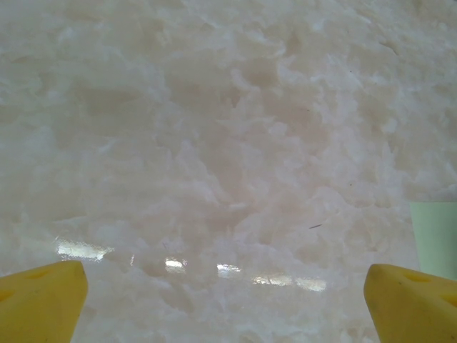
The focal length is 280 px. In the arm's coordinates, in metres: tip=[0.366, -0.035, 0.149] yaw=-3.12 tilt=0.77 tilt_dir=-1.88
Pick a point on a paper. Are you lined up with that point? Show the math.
Paper: at (433, 218)
Spot straight below the gripper: (172, 260)
Error right in the picture ≈ 0.272 m
Error up in the picture ≈ 0.040 m
Picture right, in the arm's axes = (cos(yaw), sin(yaw)) = (cos(-3.12), sin(-3.12)) = (-1.000, -0.022)
Picture up, in the arm's axes = (-sin(yaw), cos(yaw)) = (0.022, -1.000)
Move = error right * picture right + error up * picture up = 0.272 * (-1.000, -0.022) + 0.040 * (0.022, -1.000) = (-0.271, -0.046) m
New position = tip + move = (0.366, -0.035) + (-0.271, -0.046) = (0.095, -0.081) m
Distance to move = sqrt((-0.271)^2 + (-0.046)^2) = 0.275 m
Lined up (within 0.02 m)? 0.275 >= 0.02, so no
